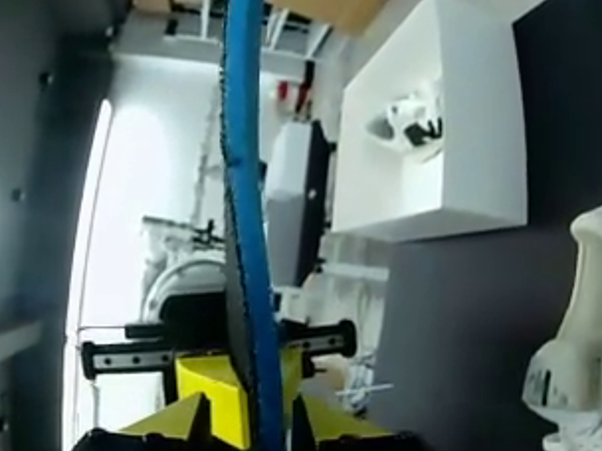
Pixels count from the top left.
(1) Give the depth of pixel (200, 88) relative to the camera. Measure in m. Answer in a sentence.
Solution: I'd estimate 4.73 m.
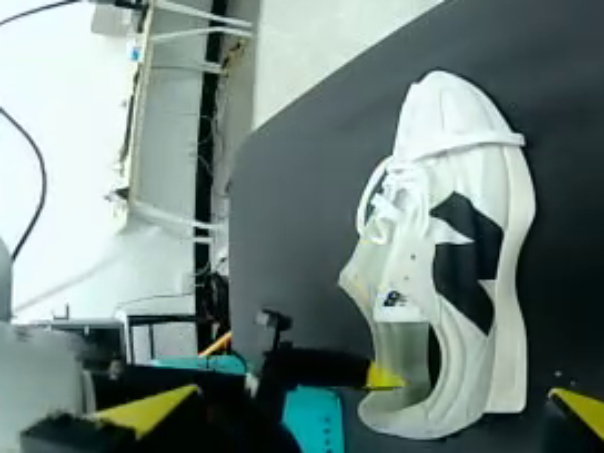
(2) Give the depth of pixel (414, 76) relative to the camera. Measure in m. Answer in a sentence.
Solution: I'd estimate 0.45 m.
